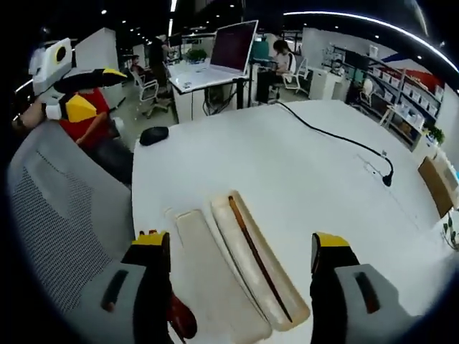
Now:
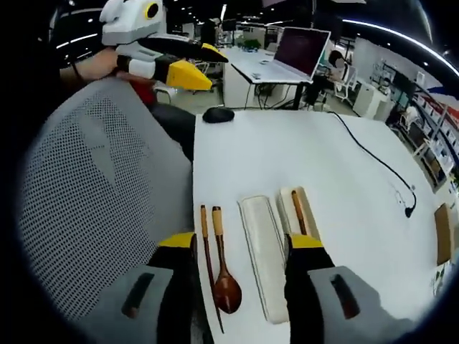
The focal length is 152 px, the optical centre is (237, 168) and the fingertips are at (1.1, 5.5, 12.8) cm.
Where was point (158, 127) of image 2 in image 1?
[91, 162]
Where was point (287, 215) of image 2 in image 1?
[226, 225]
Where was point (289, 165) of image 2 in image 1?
[226, 170]
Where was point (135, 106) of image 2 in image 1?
[68, 145]
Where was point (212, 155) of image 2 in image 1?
[147, 178]
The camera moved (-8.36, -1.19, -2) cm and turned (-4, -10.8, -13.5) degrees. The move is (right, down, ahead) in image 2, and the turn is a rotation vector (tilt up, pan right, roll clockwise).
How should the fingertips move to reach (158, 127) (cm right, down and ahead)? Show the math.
In image 1: (91, 162)
Lens distortion: too large to triangulate
Depth: about 24.8 cm
Right of the camera: about -14.5 cm
Down from the camera: about -7.5 cm
Offset = (right, down, depth) - fingertips = (-14.5, -7.5, 24.8) - (1.1, 5.5, 12.8) = (-15.6, -13.0, 12.0) cm
Between the fingers? no
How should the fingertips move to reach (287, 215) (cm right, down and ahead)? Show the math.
In image 1: (226, 225)
Lens distortion: too large to triangulate
Depth: about 25.5 cm
Right of the camera: about 9.2 cm
Down from the camera: about 8.6 cm
Offset = (right, down, depth) - fingertips = (9.2, 8.6, 25.5) - (1.1, 5.5, 12.8) = (8.1, 3.1, 12.7) cm
Between the fingers? no
